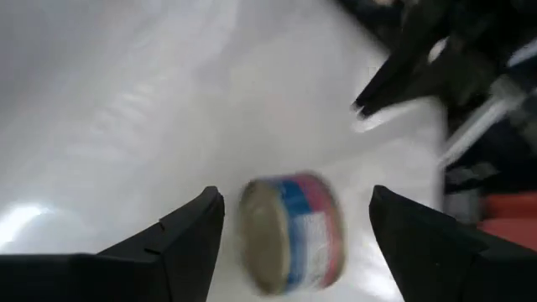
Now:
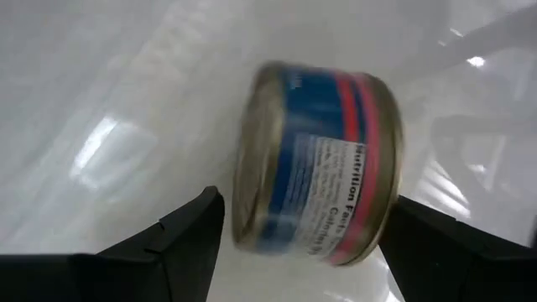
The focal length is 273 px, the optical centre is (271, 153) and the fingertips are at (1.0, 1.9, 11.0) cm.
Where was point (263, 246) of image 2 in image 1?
[287, 287]
